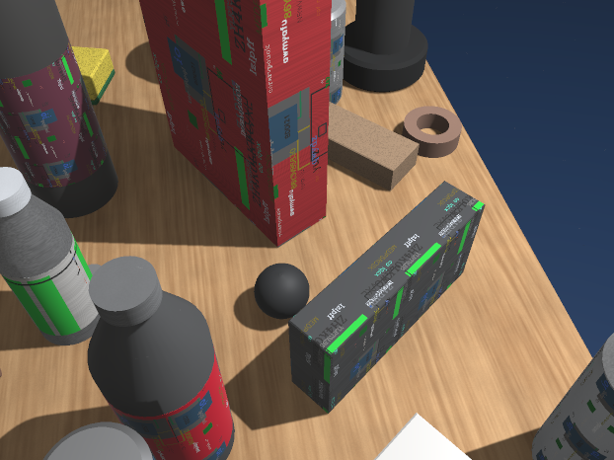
The spot at pixel (329, 143) is at a depth of 56.4 centimetres.
Along the camera's viewing axis, the ball at pixel (281, 290) is 43.5 centimetres out.
When the box at pixel (381, 295) and the bottle at pixel (158, 365) are compared by camera distance, the farther is the box.
